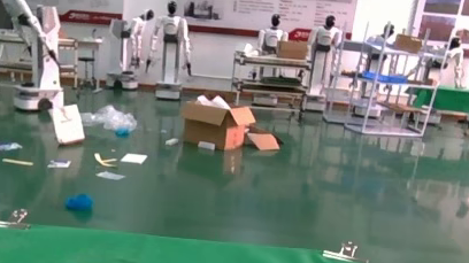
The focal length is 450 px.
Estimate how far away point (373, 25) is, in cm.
616.7
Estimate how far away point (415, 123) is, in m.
5.939
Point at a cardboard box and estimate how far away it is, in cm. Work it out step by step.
Location: (290, 49)
Edges: (277, 50), (306, 50)
Apparent size = 306 - 277 = 29 px
True size ≈ 37.8 cm
Distance = focal length * true size / apparent size = 450 * 37.8 / 29 = 586.6 cm
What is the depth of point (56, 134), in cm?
407.7
